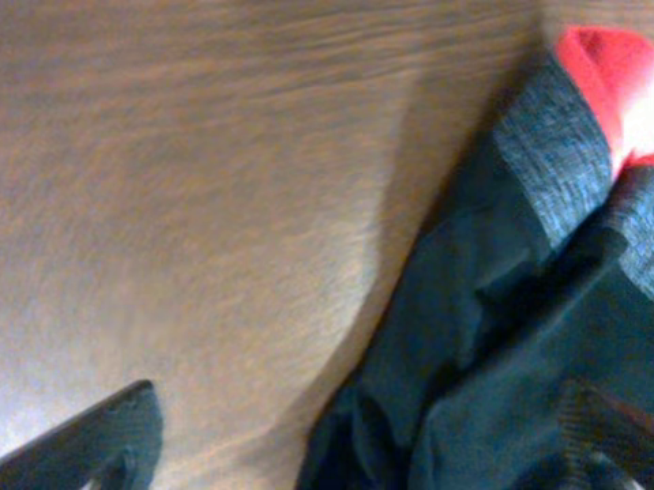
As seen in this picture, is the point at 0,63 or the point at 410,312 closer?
the point at 0,63

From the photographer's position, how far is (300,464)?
0.719 feet

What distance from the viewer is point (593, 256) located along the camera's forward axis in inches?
7.18

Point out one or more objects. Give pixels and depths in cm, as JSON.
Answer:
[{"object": "trousers", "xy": [541, 339], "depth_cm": 18.5}]

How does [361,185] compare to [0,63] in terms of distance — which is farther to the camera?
[361,185]

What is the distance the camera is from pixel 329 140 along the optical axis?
0.187 meters

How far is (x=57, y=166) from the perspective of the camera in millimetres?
163

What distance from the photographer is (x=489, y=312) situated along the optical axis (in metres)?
0.186

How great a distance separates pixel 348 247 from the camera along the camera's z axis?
0.200 meters

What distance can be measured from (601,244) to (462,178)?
6.7cm

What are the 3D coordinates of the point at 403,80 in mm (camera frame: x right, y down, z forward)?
(34, -71, 190)

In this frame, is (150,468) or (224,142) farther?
(224,142)

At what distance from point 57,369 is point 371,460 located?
137mm

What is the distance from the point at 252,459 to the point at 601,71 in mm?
228

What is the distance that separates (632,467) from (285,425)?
0.168 meters

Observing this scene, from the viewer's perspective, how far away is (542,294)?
0.187 metres

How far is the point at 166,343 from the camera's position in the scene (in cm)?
18.8

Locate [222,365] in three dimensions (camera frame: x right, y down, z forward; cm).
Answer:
(-4.5, 5.3, 19.7)
